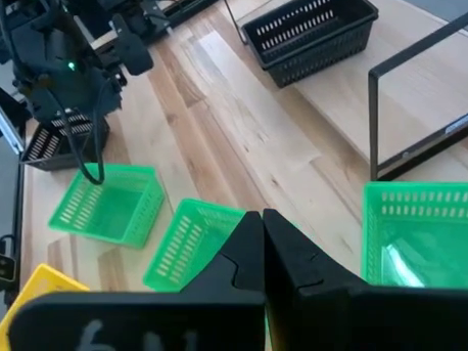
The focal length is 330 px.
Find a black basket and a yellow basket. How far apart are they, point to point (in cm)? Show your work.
Black basket: at (324, 12), depth ≈ 49.4 cm
Yellow basket: at (47, 280), depth ≈ 44.2 cm
Difference in the image plane ≈ 54.5 cm
Depth difference = 49.4 - 44.2 = 5.2 cm
Total distance = sqrt(difference in the image plane^2 + depth difference^2) = sqrt(54.5^2 + 5.2^2) = 54.7 cm
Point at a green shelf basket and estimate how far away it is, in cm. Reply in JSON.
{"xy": [456, 234], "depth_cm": 33.2}
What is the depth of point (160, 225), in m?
0.47
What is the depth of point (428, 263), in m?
0.33
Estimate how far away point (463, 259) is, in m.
0.32
